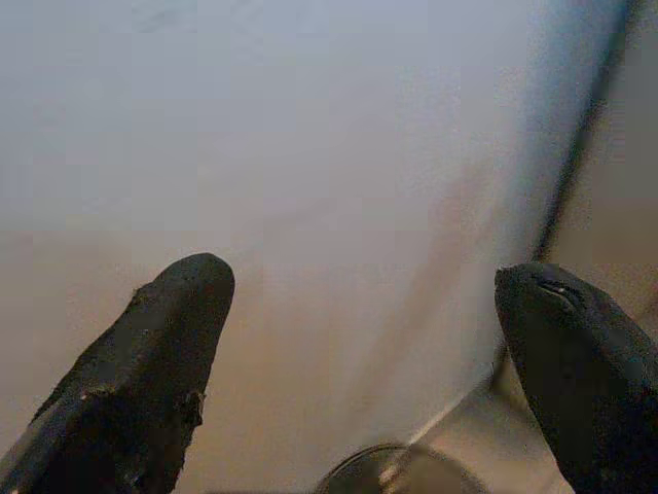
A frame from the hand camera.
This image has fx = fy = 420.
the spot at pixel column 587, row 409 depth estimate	7 centimeters
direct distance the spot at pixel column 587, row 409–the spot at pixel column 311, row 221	21 centimeters
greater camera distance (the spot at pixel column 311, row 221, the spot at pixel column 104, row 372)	the spot at pixel column 311, row 221
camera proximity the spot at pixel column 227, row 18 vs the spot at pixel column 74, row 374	the spot at pixel column 74, row 374
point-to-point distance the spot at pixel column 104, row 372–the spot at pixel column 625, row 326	8 centimeters
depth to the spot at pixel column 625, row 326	7 centimeters
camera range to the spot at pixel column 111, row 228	19 centimeters
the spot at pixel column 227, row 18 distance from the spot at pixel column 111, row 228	10 centimeters
